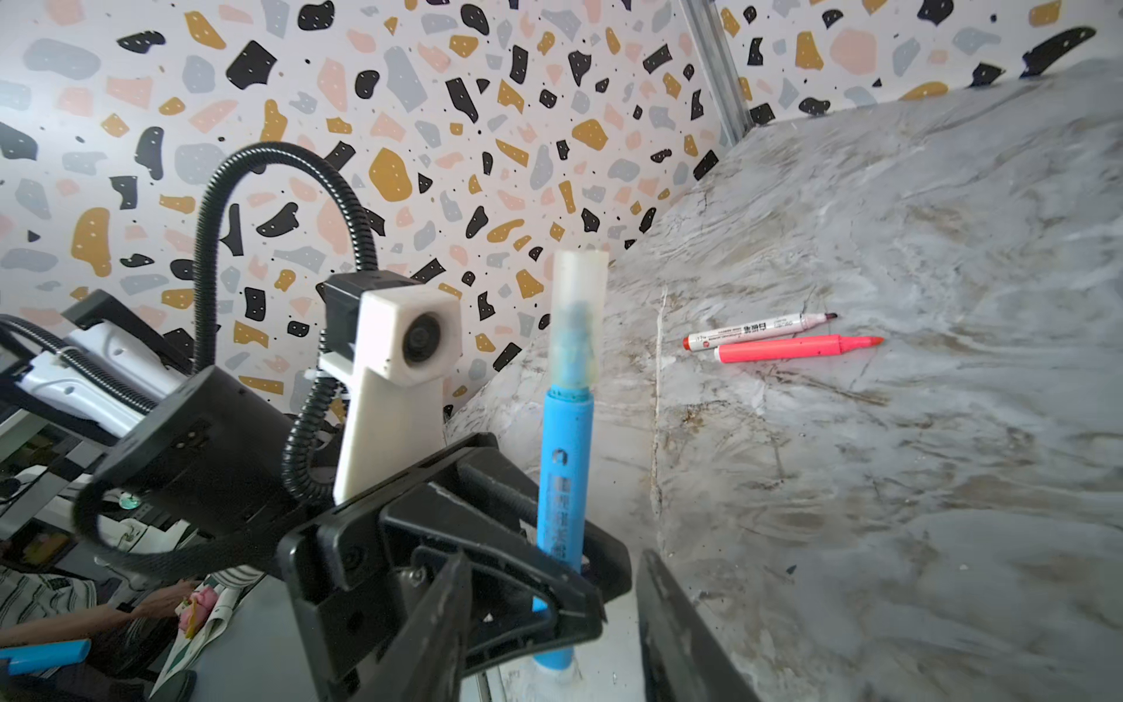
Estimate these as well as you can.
Pushing the pink-red pen near 832,344 to the translucent white pen cap near 579,267 moves it, in depth from the camera, closer
direction to move the translucent white pen cap near 579,267 to reach the pink-red pen near 832,344, left or right: right
